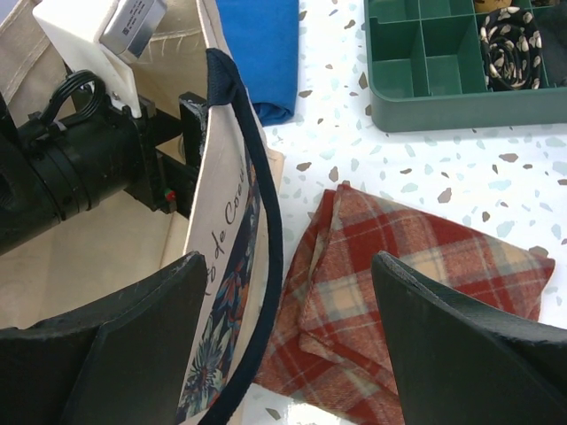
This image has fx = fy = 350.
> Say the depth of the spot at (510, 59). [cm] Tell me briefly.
The camera is 39.6 centimetres from the spot at (510, 59).
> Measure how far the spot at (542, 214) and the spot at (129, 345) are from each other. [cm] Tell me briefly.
About 44.7 centimetres.
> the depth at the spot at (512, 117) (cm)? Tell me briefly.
Its depth is about 39.5 centimetres.
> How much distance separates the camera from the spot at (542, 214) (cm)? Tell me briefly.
Somewhere near 38.8 centimetres.
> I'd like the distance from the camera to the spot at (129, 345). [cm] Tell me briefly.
Its depth is about 8.0 centimetres.
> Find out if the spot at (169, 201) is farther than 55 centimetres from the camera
No.
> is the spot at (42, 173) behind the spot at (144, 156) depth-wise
No.
